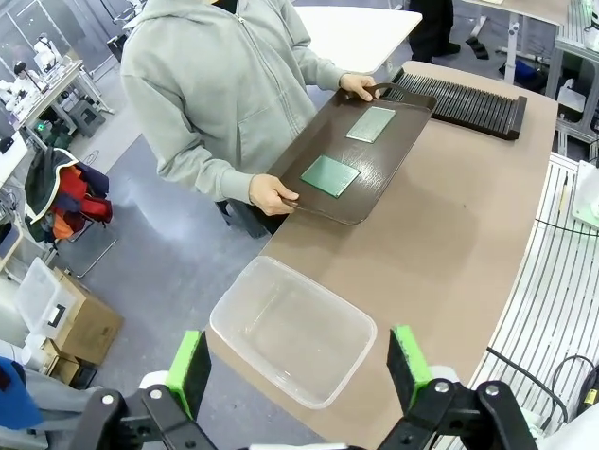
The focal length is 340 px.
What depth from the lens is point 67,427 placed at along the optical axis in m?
1.382

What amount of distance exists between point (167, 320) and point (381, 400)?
1630 mm

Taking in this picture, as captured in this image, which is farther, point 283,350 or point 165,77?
point 283,350

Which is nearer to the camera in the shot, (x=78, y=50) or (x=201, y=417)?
(x=201, y=417)

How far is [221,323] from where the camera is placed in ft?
2.400

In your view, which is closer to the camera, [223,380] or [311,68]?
[311,68]

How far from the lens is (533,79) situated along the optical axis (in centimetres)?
206.5

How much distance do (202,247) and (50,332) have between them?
112.5 cm

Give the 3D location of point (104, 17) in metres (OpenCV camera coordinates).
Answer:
(-3.576, -3.828, 4.714)

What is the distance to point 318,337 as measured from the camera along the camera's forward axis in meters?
0.731

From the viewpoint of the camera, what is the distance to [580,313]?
0.658 meters

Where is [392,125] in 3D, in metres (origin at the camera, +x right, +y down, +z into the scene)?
(0.214, -0.230, 0.747)

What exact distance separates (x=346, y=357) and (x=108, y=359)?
6.165 feet

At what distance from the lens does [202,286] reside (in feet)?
6.489

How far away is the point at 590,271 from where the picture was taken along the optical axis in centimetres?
69.8

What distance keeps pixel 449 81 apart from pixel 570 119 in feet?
4.727

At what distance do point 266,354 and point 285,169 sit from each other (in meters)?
0.435

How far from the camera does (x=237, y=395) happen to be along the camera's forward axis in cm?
153.4

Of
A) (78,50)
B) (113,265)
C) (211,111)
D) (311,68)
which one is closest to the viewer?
(211,111)

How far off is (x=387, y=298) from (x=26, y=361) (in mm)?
2038

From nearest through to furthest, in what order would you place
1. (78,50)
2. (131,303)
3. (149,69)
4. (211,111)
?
(149,69) → (211,111) → (131,303) → (78,50)

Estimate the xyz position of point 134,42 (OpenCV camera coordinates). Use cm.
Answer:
(-34.3, -38.3, 58.3)

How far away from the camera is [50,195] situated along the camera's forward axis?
1.819m
